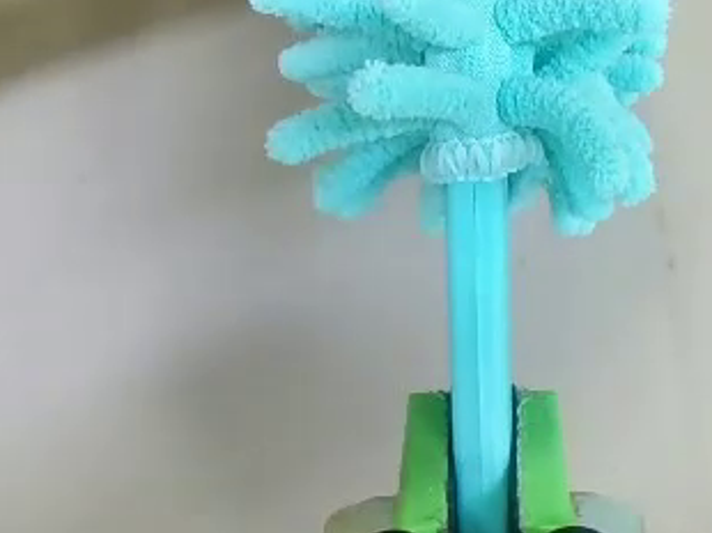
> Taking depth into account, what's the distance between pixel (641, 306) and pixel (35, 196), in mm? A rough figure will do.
It's about 280 mm.
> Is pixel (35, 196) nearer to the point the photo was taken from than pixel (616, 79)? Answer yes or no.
No
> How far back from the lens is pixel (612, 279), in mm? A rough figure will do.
Close to 383 mm.
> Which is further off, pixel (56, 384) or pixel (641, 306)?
I think pixel (641, 306).
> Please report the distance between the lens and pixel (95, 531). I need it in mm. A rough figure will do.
Roughly 334 mm from the viewpoint.
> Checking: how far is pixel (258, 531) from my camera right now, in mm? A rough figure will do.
I'd estimate 349 mm.
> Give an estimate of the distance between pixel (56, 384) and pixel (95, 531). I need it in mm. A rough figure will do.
Around 64 mm, point to point.
